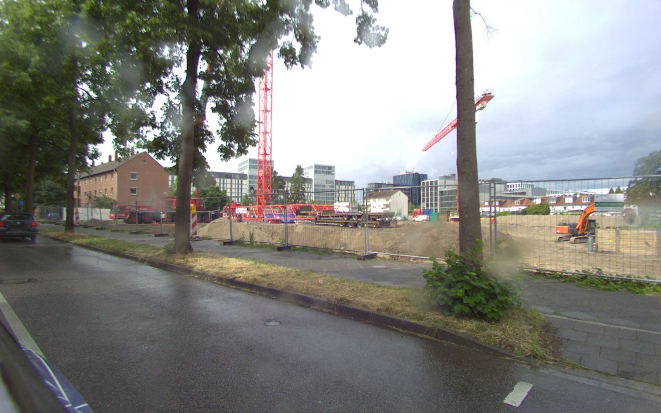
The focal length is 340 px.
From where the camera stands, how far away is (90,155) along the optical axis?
28728 mm

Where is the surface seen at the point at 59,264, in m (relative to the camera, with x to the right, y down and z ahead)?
(-7.54, 1.64, 9.74)

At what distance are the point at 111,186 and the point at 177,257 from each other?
6585 cm

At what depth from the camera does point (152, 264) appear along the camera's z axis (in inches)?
390

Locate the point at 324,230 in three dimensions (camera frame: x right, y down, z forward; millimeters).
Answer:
(-80, 3040, 43062)

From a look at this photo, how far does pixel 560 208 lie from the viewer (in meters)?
6.72

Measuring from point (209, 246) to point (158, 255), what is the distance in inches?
127

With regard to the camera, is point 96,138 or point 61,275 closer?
point 61,275

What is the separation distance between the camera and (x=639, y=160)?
78.8 metres

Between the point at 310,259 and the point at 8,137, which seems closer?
the point at 310,259

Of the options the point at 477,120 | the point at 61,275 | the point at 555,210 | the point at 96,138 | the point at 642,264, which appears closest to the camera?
the point at 477,120

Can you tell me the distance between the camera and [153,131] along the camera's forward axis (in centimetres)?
1184

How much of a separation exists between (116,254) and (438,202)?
1082cm

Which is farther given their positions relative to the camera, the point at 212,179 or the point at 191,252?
the point at 212,179

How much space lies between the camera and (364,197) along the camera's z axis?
9795 mm

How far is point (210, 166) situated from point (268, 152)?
198 feet

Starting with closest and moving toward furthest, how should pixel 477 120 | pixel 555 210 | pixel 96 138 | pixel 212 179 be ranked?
1. pixel 477 120
2. pixel 555 210
3. pixel 212 179
4. pixel 96 138

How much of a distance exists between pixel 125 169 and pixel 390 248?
53378 mm

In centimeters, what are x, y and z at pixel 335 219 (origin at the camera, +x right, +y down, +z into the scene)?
(127, 177, 4348)

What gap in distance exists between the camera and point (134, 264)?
9.97 metres

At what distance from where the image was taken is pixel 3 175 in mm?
33460

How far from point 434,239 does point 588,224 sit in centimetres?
2882

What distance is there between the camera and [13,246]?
15.1 meters
